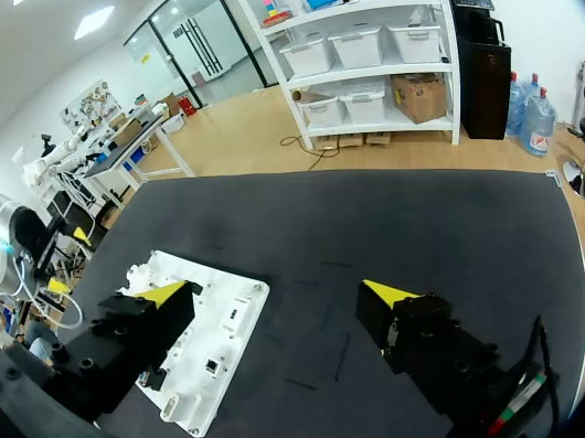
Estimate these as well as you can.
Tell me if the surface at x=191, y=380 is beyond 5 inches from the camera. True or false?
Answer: true
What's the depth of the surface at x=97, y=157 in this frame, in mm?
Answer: roughly 1702 millimeters
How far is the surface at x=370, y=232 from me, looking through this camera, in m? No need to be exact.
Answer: roughly 0.31 meters
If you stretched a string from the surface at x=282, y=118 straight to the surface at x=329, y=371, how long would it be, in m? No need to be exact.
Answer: roughly 2.25 meters
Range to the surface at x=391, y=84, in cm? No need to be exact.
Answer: roughly 123 centimeters
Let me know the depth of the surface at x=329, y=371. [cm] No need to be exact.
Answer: roughly 21 centimeters
